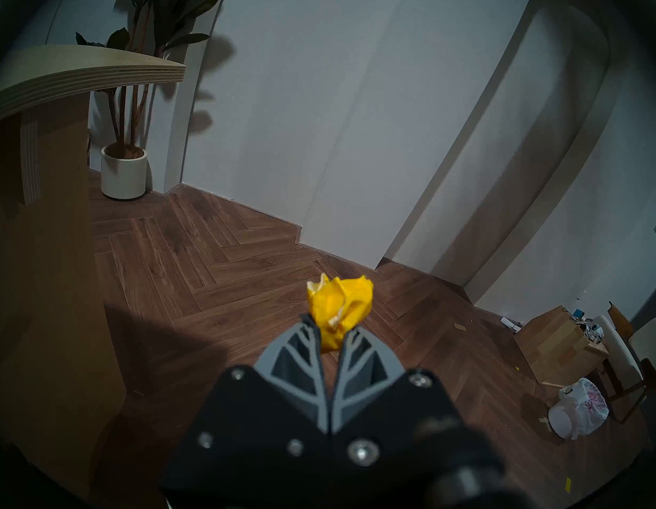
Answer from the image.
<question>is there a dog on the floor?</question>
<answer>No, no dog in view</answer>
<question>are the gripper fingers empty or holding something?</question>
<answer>Holding something</answer>
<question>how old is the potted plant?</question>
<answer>Can't tell the plant's age from a photo.</answer>
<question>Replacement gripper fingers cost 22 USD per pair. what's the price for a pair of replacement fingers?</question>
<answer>22 USD</answer>
<question>Guess how far the spot at <404, 113> is from the lens.</question>
<answer>110.8 centimetres</answer>
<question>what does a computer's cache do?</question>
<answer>It keeps frequently used data close at hand so it can be accessed faster.</answer>
